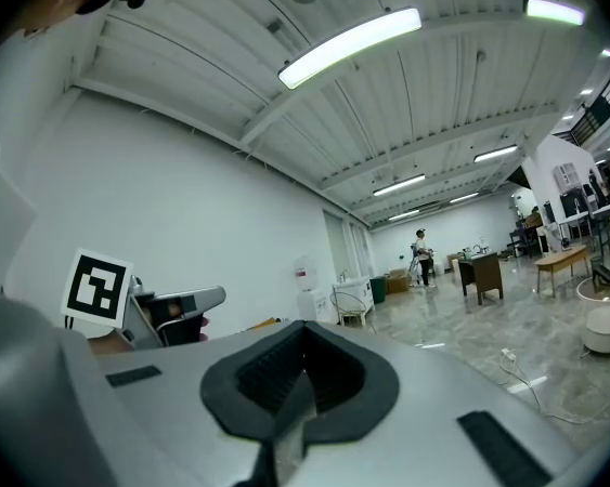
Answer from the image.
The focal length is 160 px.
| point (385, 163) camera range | 2.6 m |
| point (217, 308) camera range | 1.3 m |
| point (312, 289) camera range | 2.1 m |
